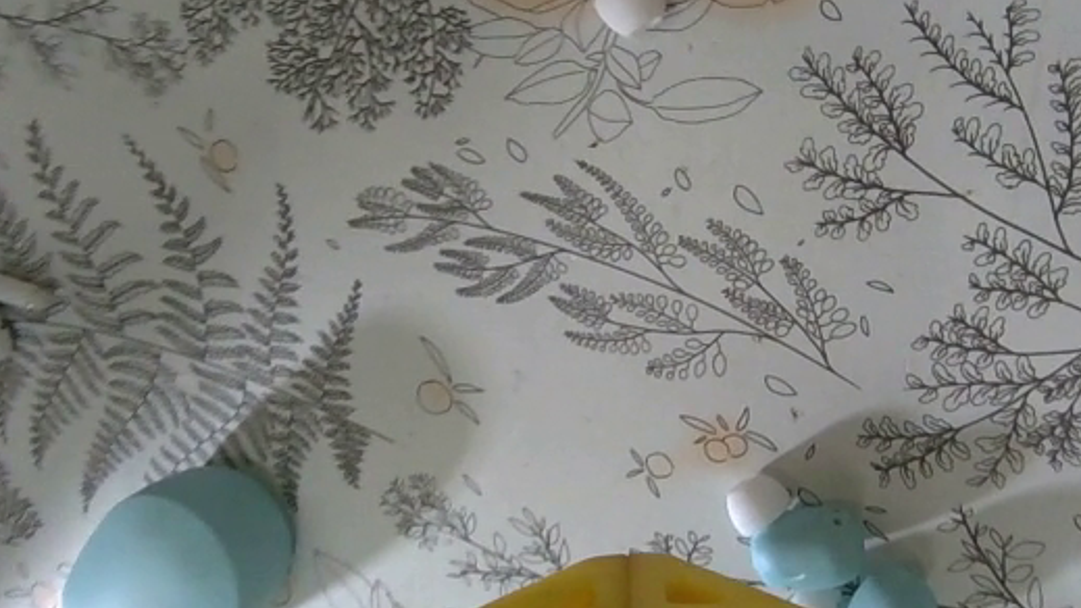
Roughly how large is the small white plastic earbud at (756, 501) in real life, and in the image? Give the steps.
True size ≈ 1.2 cm
Edges: (734, 524), (776, 482)
Apparent size = √((776 − 734)² + (524 − 482)²) = 59 px
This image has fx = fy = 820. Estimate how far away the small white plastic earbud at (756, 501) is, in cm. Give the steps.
Distance from the camera = focal length × true size ÷ apparent size = 820 × 1.2 ÷ 59 = 16.7 cm
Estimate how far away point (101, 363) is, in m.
0.206
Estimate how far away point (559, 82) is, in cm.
16.1
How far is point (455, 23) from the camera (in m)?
0.165
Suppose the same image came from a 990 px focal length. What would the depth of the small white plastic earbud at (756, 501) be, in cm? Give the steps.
Distance from the camera = focal length × true size ÷ apparent size = 990 × 1.2 ÷ 59 = 20.1 cm
